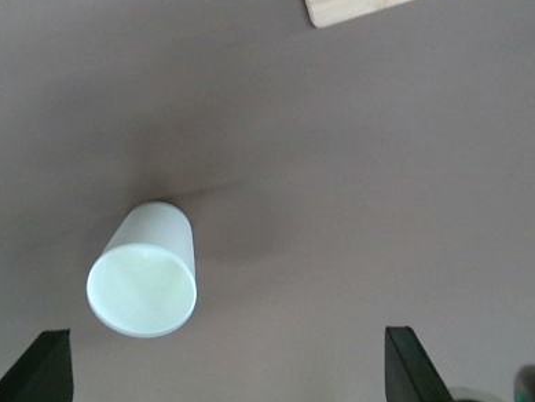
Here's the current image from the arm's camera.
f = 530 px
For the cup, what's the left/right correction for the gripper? 76 mm to the left.
